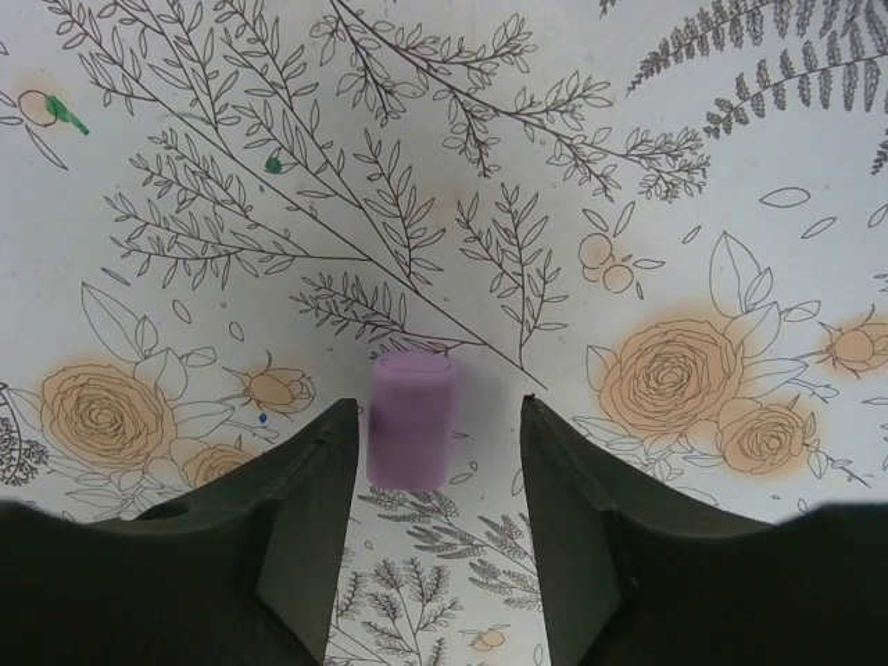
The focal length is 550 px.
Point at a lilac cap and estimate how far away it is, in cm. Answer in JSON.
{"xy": [414, 382], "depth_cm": 14.9}
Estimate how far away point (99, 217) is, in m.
0.139
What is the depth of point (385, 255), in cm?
14.4
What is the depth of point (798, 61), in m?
0.125
